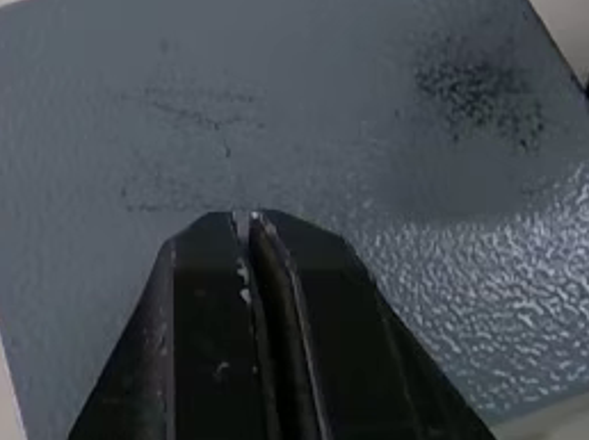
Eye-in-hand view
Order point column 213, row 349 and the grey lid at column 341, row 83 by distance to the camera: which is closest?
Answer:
point column 213, row 349
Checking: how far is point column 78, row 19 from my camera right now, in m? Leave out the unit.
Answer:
0.117
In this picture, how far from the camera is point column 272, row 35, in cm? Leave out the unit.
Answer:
11.7
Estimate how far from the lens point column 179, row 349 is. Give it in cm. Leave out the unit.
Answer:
6.9
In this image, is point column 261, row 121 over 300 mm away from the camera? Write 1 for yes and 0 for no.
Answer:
0
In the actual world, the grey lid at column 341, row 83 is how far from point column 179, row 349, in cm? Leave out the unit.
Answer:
5.5
